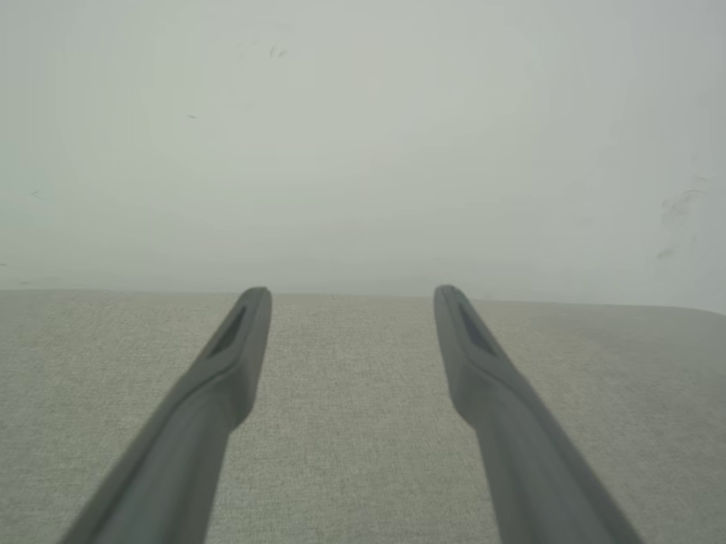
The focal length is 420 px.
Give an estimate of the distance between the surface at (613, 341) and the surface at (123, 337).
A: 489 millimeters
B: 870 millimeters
A
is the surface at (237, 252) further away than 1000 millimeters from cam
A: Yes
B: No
B
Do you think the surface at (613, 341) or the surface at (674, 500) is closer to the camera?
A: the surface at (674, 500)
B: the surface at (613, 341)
A
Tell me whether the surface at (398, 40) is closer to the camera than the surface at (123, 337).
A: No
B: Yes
A
